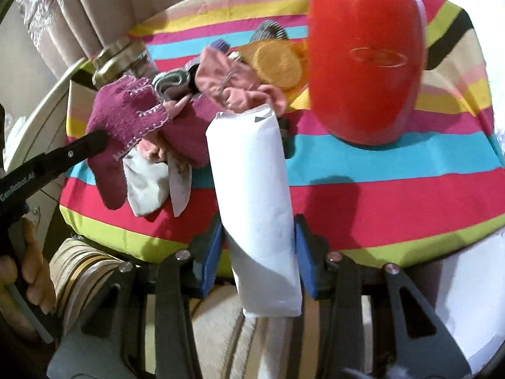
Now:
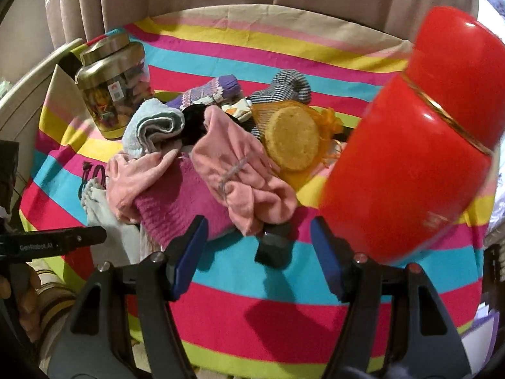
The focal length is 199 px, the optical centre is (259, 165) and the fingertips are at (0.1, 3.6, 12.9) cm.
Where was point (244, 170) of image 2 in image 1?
[234, 77]
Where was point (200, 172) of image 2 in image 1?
[203, 89]
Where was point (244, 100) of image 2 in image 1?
[234, 52]
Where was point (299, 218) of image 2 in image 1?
[297, 118]
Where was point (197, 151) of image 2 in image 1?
[199, 74]
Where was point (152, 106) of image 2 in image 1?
[162, 76]
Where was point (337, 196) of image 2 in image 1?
[317, 90]
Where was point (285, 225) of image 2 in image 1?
[281, 119]
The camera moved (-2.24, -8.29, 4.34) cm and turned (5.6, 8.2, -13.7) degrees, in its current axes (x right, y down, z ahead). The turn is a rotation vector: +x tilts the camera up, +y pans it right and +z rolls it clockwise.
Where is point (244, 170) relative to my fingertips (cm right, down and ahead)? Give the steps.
In image 1: (234, 77)
Lens distortion: too large to triangulate
Depth by eye ~ 15.4 cm
Right of the camera = (x - centre x) * depth / focal length = (244 - 259) * 15.4 / 199 = -1.2 cm
Down from the camera = (y - centre y) * depth / focal length = (170 - 165) * 15.4 / 199 = 0.4 cm
From the fingertips = (right, down, depth) - fingertips = (-1.2, 0.4, 15.4) - (0.1, 3.6, 12.9) = (-1.3, -3.2, 2.5) cm
If I closed now, would that point be between the fingertips? no
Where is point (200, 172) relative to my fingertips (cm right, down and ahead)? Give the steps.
In image 1: (203, 89)
Lens distortion: too large to triangulate
Depth by eye ~ 14.9 cm
Right of the camera ~ -4.6 cm
Down from the camera ~ 0.5 cm
From the fingertips = (right, down, depth) - fingertips = (-4.6, 0.5, 14.9) - (0.1, 3.6, 12.9) = (-4.7, -3.1, 2.0) cm
If I closed now, would that point be between the fingertips? no
